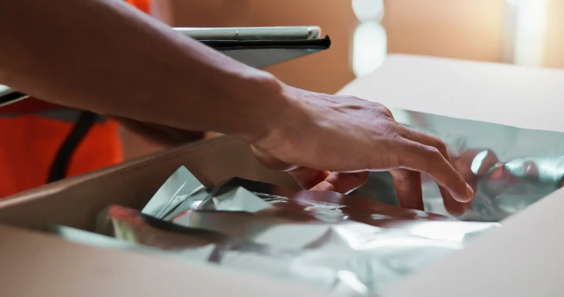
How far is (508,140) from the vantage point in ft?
2.21

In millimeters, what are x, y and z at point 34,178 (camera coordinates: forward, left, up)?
(960, 353, -43)

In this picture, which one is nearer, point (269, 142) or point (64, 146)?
point (269, 142)

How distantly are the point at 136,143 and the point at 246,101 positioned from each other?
3.27 feet

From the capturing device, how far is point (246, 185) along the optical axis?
55cm

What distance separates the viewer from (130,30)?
0.44 metres

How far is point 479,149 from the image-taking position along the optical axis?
0.68 meters

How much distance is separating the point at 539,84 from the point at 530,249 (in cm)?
46

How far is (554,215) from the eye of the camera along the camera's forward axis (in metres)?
0.42

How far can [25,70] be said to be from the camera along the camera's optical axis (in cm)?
42

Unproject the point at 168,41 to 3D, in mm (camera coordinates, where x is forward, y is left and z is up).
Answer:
(454, 76, 72)

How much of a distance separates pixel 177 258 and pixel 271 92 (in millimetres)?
167

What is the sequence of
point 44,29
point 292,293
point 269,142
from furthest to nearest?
point 269,142 → point 44,29 → point 292,293

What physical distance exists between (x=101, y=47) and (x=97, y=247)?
13 centimetres

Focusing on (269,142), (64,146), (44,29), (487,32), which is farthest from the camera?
(487,32)

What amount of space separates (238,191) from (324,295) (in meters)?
0.22

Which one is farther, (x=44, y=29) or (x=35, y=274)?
(x=44, y=29)

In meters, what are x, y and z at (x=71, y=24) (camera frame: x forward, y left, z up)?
(0.42, 0.13, 0.08)

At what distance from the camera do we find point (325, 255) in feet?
1.35

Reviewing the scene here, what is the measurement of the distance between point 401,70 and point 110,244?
1.76 ft

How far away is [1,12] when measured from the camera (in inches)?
16.1

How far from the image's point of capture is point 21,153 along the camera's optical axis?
0.92 m

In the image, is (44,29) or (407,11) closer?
(44,29)
